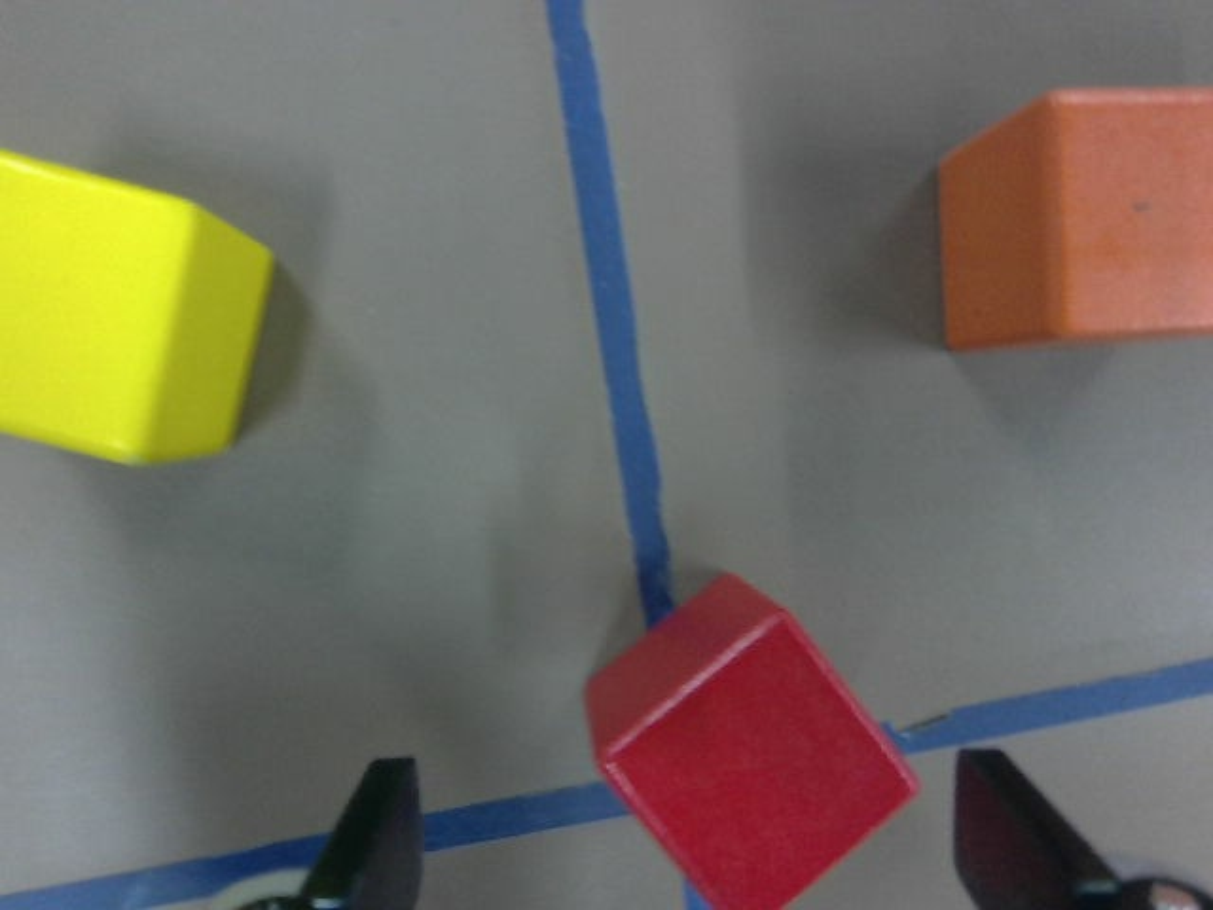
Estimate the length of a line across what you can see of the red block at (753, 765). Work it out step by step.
Real size ≈ 6.2 cm
Endpoints: (649, 636), (833, 863)
Apparent size = √((833 − 649)² + (863 − 636)²) = 292 px
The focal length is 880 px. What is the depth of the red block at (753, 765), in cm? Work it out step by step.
Distance from the camera = focal length × real size / apparent size = 880 × 6.2 / 292 = 18.7 cm
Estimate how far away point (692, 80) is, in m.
0.214
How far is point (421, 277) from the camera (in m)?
0.211
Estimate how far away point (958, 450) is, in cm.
22.5
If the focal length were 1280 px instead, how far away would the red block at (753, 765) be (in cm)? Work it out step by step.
Distance from the camera = focal length × real size / apparent size = 1280 × 6.2 / 292 = 27.2 cm
